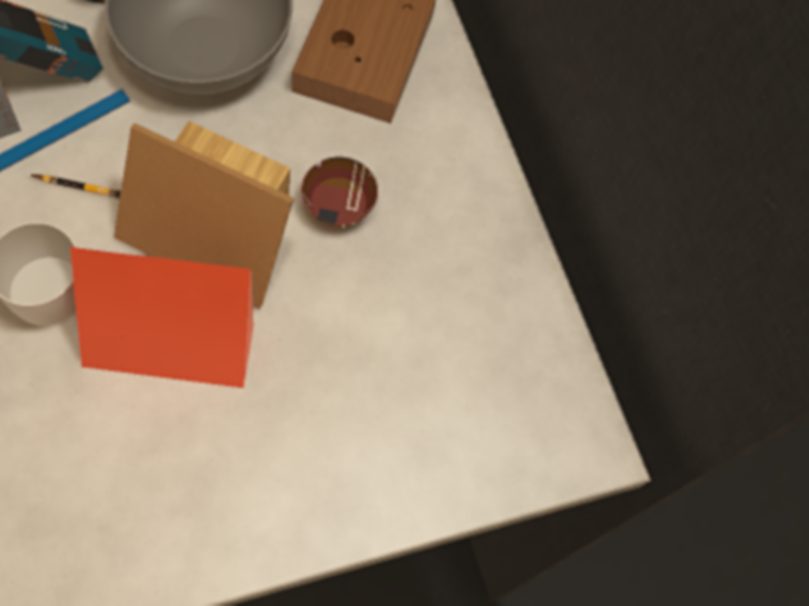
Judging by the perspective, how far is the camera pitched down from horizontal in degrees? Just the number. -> 67
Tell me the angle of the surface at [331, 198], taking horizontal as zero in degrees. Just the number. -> 0
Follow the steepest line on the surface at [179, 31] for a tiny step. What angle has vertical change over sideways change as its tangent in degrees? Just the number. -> 2
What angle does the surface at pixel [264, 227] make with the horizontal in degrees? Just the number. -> 62
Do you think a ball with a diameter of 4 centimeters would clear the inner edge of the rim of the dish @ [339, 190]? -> Yes.
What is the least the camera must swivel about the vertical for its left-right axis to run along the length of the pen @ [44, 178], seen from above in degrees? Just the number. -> 11
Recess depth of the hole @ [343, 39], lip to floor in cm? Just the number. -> 2
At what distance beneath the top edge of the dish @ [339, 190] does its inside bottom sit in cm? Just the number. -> 2
